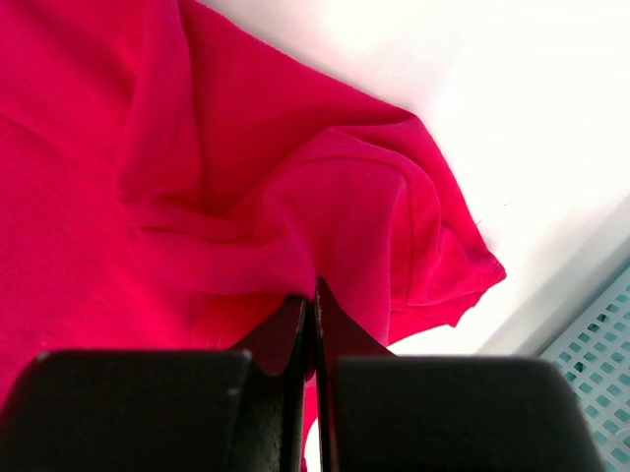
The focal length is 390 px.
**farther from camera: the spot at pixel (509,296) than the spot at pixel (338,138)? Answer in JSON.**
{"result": true}

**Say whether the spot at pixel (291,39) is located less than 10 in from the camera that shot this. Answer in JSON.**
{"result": true}

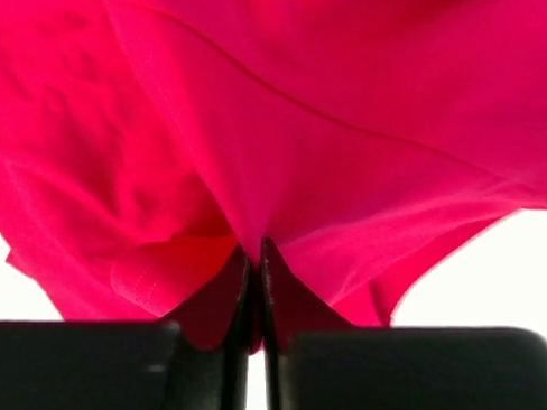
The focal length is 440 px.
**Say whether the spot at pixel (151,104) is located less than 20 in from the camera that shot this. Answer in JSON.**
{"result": true}

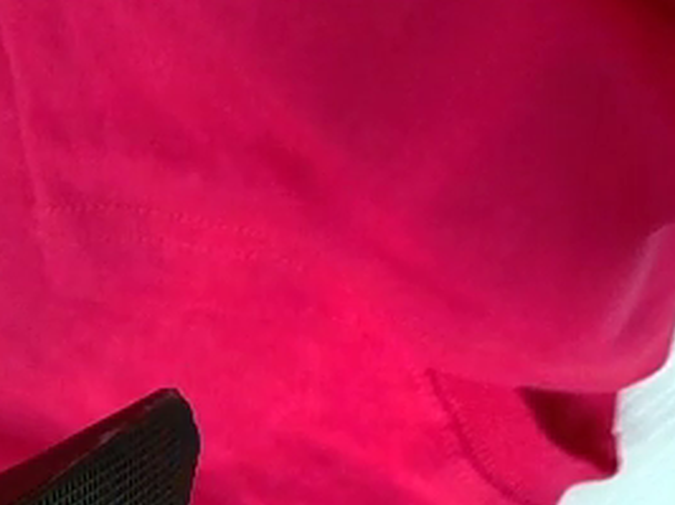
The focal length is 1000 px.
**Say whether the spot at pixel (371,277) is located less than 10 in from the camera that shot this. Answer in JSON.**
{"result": true}

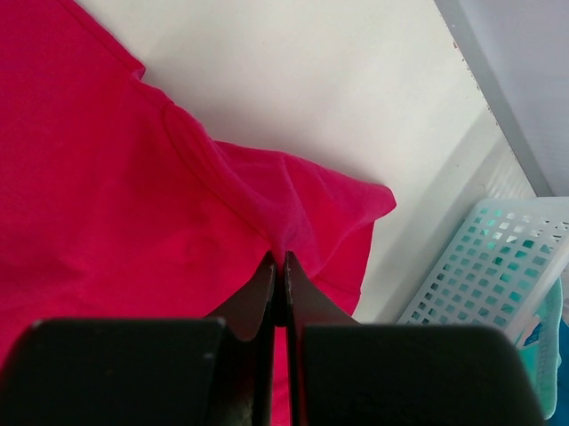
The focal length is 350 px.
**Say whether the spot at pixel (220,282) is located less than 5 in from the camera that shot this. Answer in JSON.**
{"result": false}

